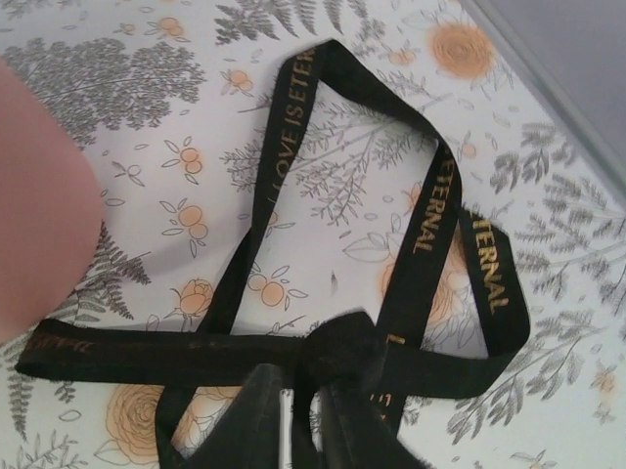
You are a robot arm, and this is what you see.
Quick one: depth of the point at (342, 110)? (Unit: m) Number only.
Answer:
0.261
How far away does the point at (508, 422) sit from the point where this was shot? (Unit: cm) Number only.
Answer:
21.3
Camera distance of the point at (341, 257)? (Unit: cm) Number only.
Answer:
23.0
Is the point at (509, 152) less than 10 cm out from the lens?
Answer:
Nope
